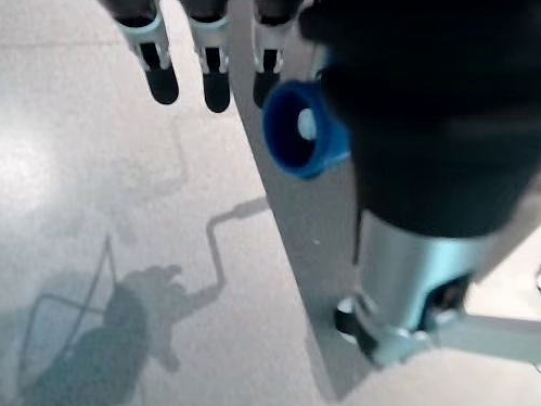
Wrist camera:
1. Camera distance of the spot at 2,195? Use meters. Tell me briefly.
Relative to the camera, the spot at 2,195 sits at a depth of 0.370 meters.
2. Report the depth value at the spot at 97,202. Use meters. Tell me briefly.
From the viewpoint of this photo, the spot at 97,202 is 0.415 meters away.
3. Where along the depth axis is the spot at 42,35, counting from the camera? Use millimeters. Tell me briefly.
Along the camera's viewing axis, the spot at 42,35 is 435 millimeters out.
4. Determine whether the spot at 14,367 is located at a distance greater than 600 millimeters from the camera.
No
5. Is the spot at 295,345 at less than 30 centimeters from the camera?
No
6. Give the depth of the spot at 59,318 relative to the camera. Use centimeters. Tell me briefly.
The spot at 59,318 is at a depth of 36.5 centimeters.
